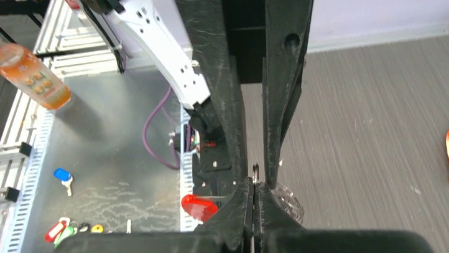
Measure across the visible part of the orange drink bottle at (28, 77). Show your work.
Real size ≈ 7.9 cm
Endpoints: (19, 89), (41, 62)
Apparent size = √((41 - 19)² + (89 - 62)²) = 35 px
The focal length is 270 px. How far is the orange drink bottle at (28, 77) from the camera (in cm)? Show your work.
Distance = focal length · real size / apparent size = 270 · 7.9 / 35 = 60.9 cm
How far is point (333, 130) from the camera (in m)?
0.640
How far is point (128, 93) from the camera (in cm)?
72.1
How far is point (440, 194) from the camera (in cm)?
56.0
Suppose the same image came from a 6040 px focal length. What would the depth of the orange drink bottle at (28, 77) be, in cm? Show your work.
Distance = focal length · real size / apparent size = 6040 · 7.9 / 35 = 1363.3 cm
